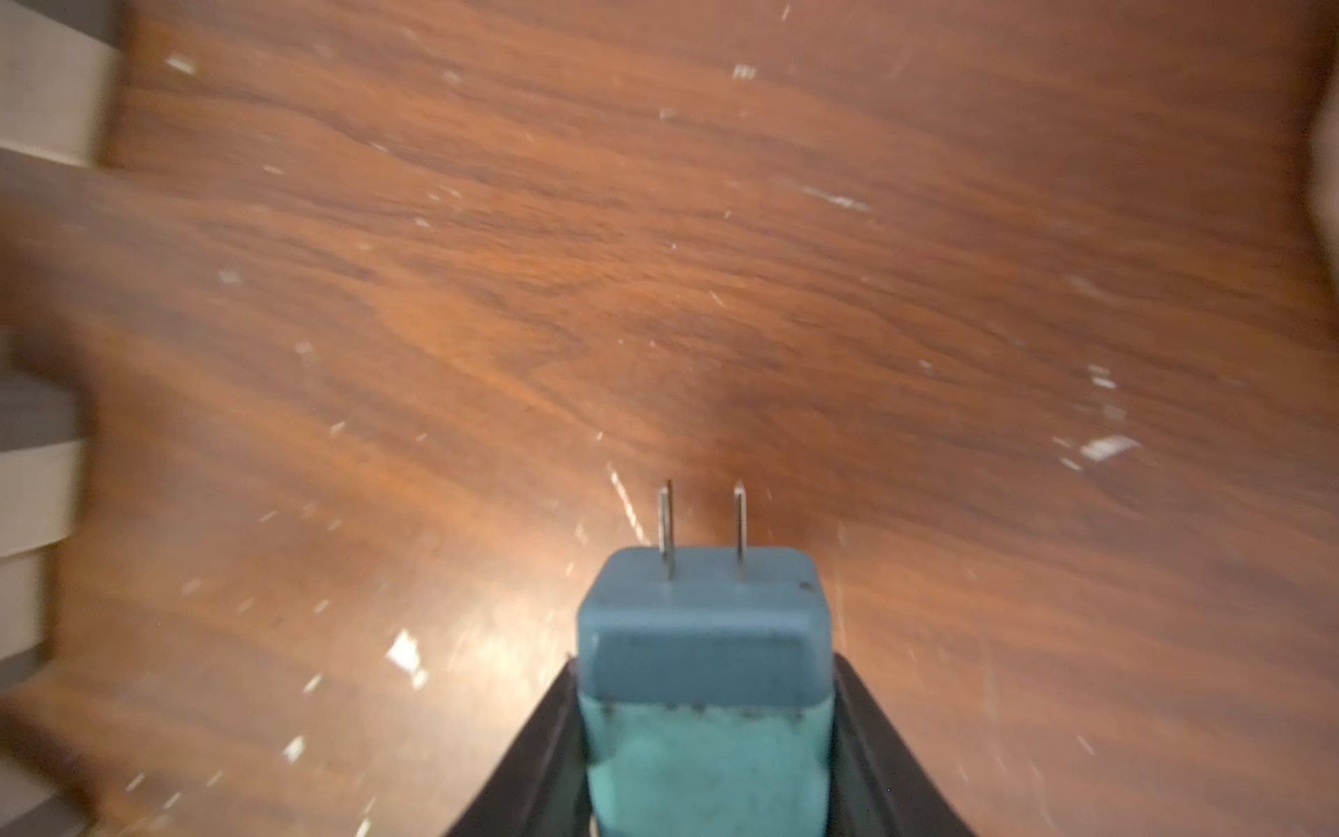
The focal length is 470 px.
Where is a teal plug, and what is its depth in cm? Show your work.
Pixel: (704, 626)
Edge pixels: (577, 660), (832, 660)
Size in the image = 832 - 577 = 255 px
Real size: about 3.6 cm
Depth = focal length * real size / size in the image = 470 * 3.6 / 255 = 6.6 cm
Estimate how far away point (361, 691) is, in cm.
14.7
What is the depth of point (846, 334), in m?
0.117
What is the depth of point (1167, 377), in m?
0.110
